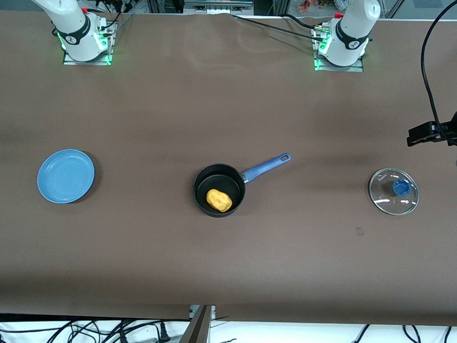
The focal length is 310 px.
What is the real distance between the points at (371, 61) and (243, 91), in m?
0.54
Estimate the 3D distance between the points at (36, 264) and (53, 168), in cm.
32.8
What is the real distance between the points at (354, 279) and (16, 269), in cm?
108.6
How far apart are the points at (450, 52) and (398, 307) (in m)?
1.04
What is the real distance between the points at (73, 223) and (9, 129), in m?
0.45
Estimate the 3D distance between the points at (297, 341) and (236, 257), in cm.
30.3
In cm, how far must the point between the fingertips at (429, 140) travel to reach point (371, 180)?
43.0
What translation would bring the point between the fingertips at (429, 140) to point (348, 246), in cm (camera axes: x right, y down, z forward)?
-2.9, 31.6, 33.8
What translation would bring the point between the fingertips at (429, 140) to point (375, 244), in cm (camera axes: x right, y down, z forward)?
6.2, 30.9, 34.1
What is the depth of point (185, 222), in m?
1.05
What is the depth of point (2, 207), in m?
1.06
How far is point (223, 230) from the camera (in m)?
1.04
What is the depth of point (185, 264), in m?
1.01
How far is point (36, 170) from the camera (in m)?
1.10
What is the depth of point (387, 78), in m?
1.23
